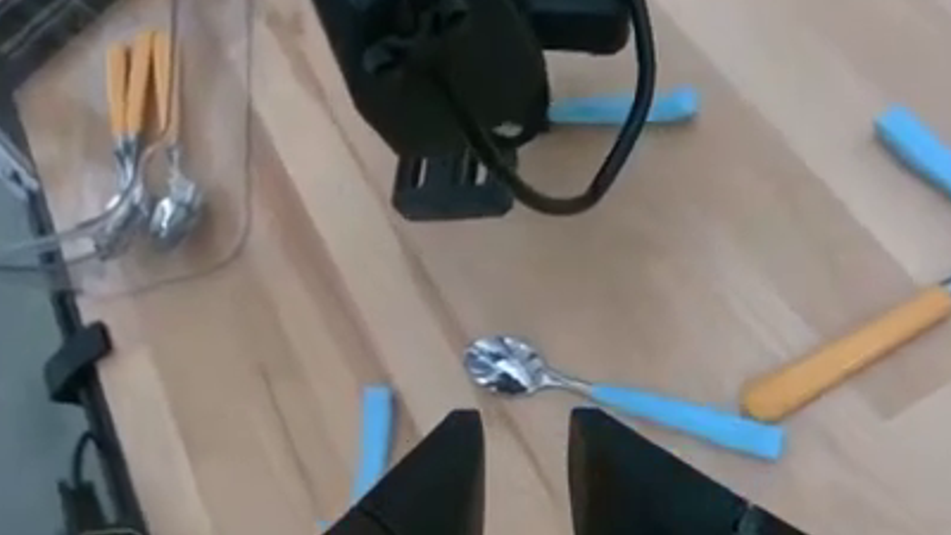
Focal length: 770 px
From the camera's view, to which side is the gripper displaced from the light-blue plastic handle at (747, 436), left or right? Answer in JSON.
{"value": "left"}
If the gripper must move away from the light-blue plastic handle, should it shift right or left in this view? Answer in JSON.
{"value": "left"}
